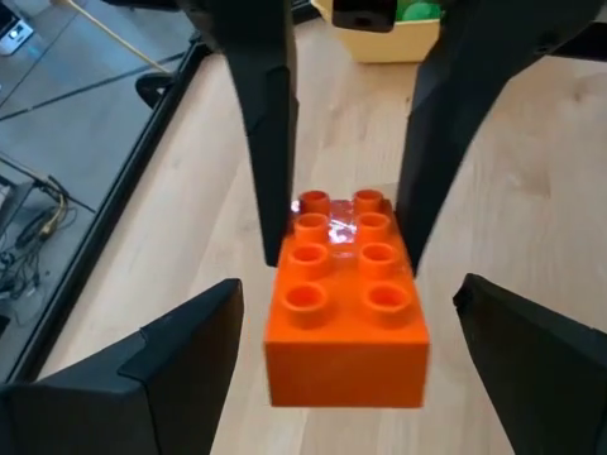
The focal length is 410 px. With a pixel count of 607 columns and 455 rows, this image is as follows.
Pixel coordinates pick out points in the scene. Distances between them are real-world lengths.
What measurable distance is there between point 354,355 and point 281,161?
0.057 meters

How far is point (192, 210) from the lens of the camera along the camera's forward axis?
1.416ft

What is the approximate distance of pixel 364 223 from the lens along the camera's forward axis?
0.122m

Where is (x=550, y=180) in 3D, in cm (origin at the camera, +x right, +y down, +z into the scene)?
(16.2, -3.1, 26.3)

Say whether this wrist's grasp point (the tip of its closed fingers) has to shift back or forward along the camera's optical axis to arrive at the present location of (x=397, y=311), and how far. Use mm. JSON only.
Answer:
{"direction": "back", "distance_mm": 22}

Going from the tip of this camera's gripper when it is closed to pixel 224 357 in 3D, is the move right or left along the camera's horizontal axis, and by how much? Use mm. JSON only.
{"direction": "left", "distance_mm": 31}

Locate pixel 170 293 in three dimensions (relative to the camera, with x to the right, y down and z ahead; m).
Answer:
(-0.123, 0.061, 0.379)

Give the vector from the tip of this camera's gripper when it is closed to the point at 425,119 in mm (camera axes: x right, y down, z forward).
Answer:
(21, -50, 5)

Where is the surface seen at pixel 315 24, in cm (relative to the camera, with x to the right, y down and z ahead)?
(1.5, -25.8, 52.1)

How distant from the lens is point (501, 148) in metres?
0.293

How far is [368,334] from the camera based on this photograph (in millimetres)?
87

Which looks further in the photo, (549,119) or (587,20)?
(549,119)

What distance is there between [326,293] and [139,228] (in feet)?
1.364

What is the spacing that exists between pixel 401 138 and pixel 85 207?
246.6 centimetres

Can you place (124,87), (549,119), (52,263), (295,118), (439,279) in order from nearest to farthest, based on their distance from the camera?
(295,118)
(439,279)
(549,119)
(52,263)
(124,87)

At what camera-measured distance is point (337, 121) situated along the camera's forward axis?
1.303 feet

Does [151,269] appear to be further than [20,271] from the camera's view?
No

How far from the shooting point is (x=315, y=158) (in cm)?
38.4

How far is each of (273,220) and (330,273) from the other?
2.7 centimetres

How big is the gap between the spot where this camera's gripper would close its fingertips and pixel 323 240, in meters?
0.019

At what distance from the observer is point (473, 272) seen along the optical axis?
0.255 metres

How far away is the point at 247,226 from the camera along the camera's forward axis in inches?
14.89

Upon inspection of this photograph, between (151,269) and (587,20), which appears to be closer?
(587,20)

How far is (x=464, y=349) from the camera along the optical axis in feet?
0.765

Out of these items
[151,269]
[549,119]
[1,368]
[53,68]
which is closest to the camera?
[549,119]

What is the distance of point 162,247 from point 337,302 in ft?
1.186

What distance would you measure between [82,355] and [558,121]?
0.449m
